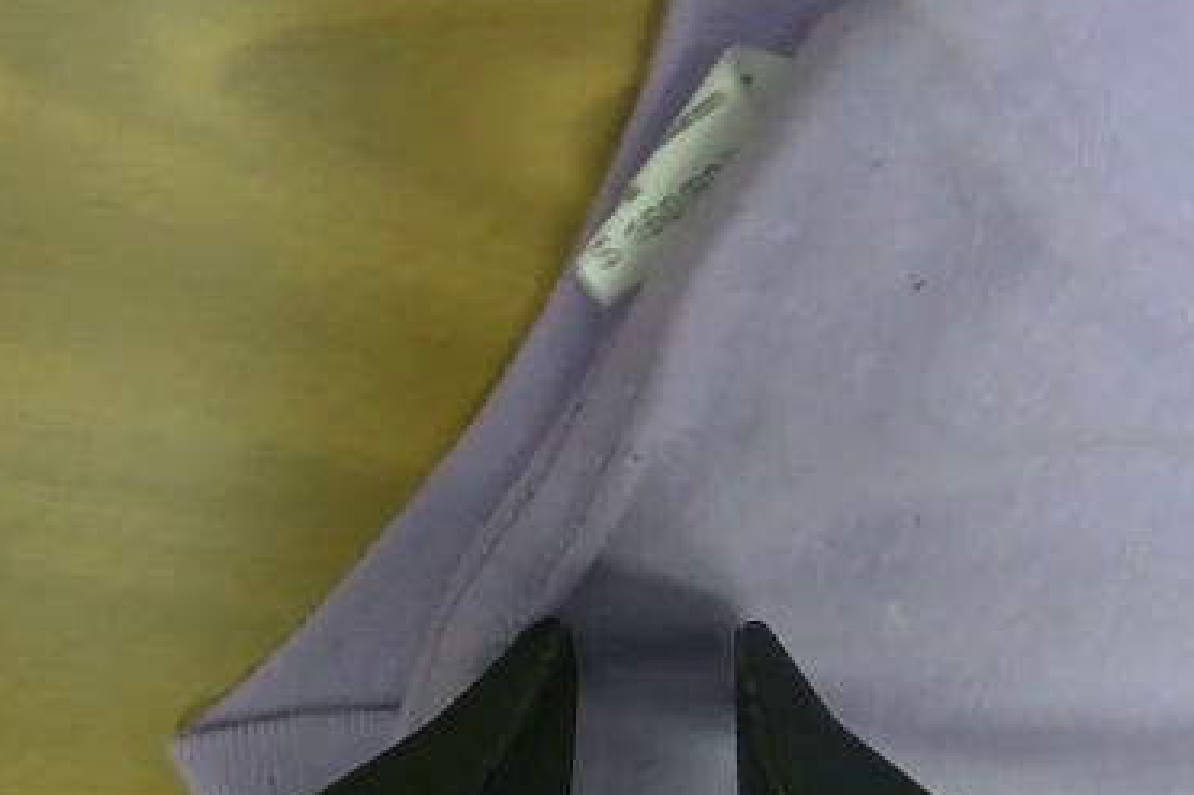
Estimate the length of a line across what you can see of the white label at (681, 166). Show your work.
Physical span ≈ 3.1 cm
Edge pixels: (592, 294), (763, 52)
Span in the image = √((763 − 592)² + (294 − 52)²) = 296 px
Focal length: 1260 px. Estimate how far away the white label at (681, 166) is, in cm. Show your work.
Distance = focal length × physical span / span in the image = 1260 × 3.1 / 296 = 13.2 cm
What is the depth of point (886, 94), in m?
0.13
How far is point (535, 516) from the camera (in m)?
0.14
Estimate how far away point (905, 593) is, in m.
0.15
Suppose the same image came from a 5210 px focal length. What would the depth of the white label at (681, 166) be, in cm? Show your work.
Distance = focal length × physical span / span in the image = 5210 × 3.1 / 296 = 54.6 cm
